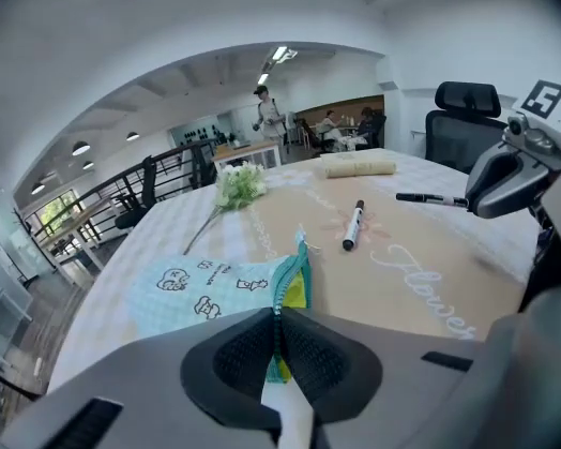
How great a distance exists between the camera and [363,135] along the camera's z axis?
277.8 cm

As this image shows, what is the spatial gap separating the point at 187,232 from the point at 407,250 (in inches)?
17.40

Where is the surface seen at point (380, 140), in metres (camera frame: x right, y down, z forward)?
(2.194, -1.839, 3.048)

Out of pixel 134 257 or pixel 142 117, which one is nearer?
pixel 134 257

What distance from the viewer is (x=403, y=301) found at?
0.487ft

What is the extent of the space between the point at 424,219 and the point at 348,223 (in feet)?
0.513

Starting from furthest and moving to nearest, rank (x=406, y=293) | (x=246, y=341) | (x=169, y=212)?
(x=169, y=212), (x=406, y=293), (x=246, y=341)

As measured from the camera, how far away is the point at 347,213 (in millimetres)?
314

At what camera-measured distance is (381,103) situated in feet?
8.728

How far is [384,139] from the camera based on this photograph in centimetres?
297.1

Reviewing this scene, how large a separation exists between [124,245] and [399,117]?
411.5cm

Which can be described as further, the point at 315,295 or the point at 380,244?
the point at 380,244

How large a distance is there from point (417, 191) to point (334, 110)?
4.664m

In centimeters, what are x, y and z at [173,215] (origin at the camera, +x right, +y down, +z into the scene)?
(-34.0, -3.0, 46.0)

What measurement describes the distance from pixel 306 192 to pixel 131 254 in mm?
490

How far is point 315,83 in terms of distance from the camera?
392.3cm

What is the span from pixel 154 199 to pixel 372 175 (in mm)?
2351

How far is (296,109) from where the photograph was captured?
5128mm

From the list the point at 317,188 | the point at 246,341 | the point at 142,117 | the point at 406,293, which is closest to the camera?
the point at 246,341

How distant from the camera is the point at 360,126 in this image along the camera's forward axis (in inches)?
113.50

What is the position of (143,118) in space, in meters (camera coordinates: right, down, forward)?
(-4.175, -3.355, 3.579)

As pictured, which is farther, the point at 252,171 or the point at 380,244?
the point at 252,171

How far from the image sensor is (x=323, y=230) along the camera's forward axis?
0.919ft
